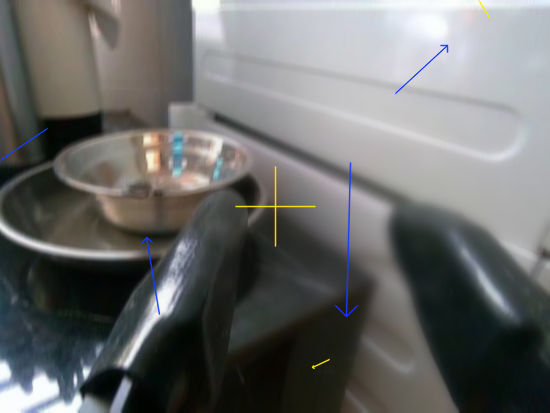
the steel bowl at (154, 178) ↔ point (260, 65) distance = 18.3 centimetres
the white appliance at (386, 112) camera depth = 27.3 centimetres
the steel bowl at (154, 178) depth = 30.2 centimetres
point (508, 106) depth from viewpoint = 20.4 centimetres
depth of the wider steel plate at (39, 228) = 23.2 centimetres
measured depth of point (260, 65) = 38.8 centimetres
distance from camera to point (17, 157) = 32.3 centimetres
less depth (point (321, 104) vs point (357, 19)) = point (357, 19)
